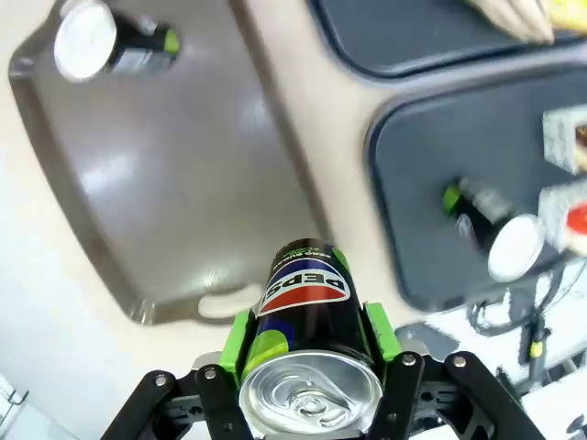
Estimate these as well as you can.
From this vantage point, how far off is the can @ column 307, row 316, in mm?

~116 millimeters

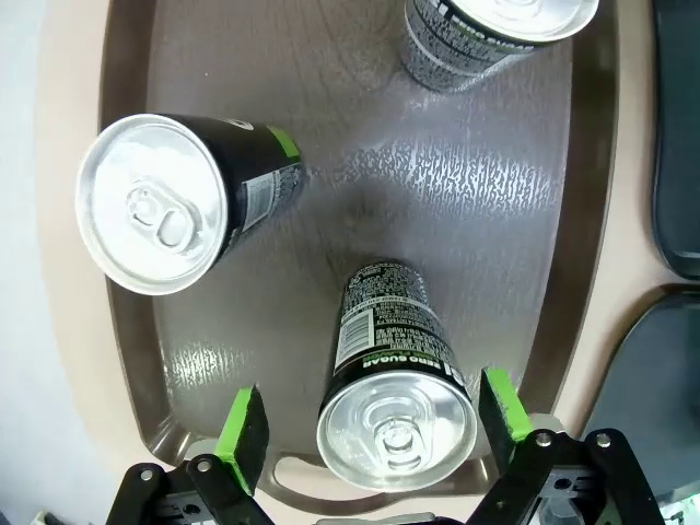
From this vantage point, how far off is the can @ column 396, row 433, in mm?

~120 millimeters

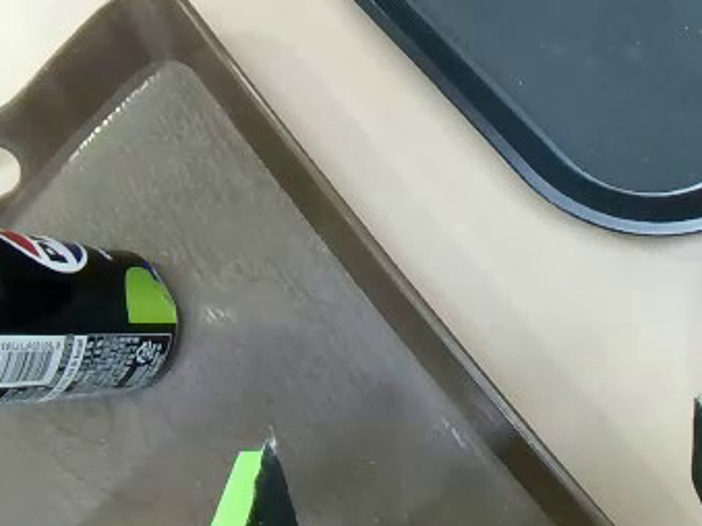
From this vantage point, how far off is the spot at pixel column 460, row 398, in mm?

~241 millimeters

